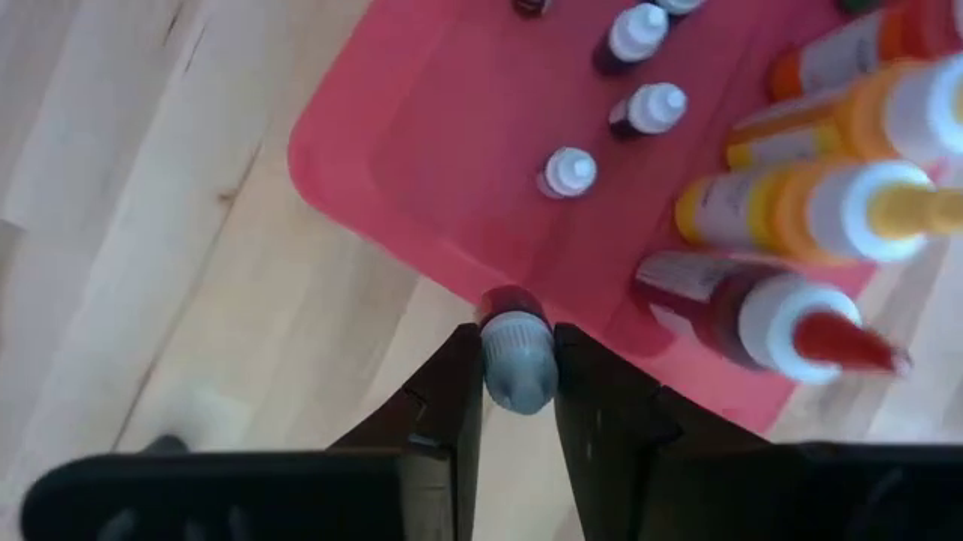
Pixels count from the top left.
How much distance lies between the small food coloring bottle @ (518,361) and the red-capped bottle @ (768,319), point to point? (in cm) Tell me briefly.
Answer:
About 8.4 cm, straight-line.
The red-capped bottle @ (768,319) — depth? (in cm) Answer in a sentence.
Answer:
I'd say 13.5 cm.
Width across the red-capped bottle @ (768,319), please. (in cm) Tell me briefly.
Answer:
3.0 cm or so.
